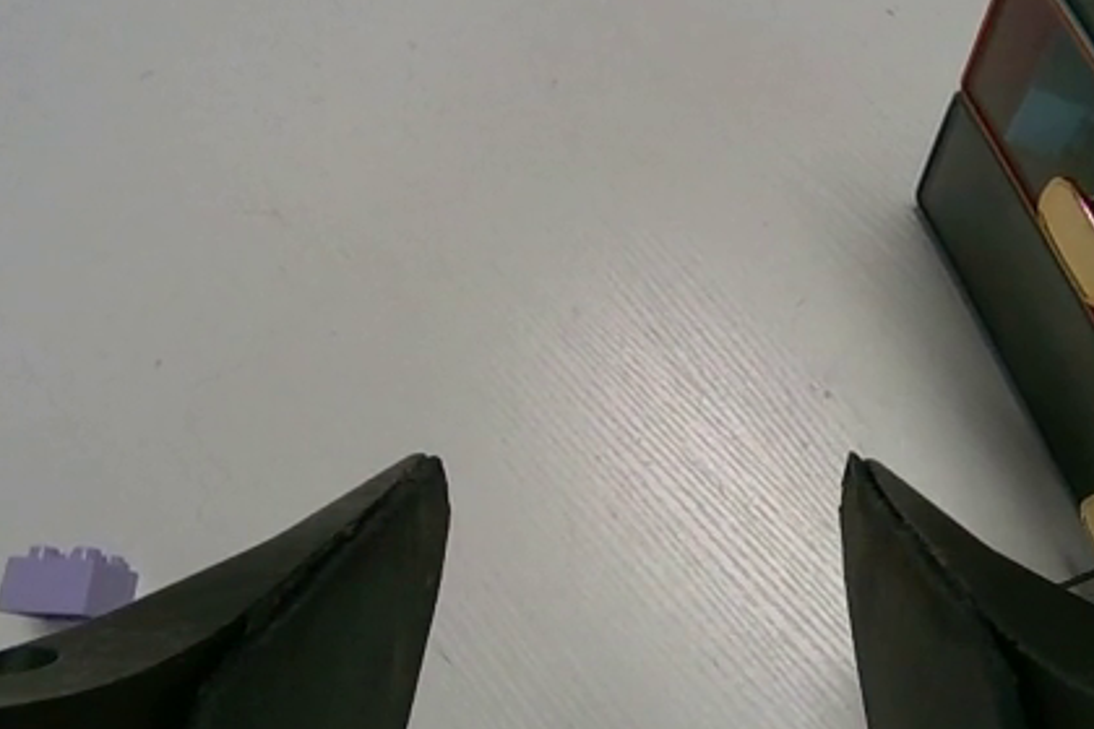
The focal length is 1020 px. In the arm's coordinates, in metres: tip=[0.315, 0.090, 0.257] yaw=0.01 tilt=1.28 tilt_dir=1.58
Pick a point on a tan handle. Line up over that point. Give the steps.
Tan handle: at (1092, 235)
Where the gripper would land: (662, 664)
Error right in the picture ≈ 0.122 m
Error up in the picture ≈ 0.105 m
Picture right, in the arm's axes = (cos(yaw), sin(yaw)) = (cos(0.01), sin(0.01)) = (1.000, 0.010)
Picture up, in the arm's axes = (-sin(yaw), cos(yaw)) = (-0.010, 1.000)
Move = error right × picture right + error up × picture up = 0.122 × (1.000, 0.010) + 0.105 × (-0.010, 1.000) = (0.121, 0.106) m
Target = tip + move = (0.315, 0.090) + (0.121, 0.106) = (0.436, 0.196) m
Distance to move = √(0.121² + 0.106²) = 0.161 m
Lined up before the move (within 0.02 m)? 0.161 ≥ 0.02, so no
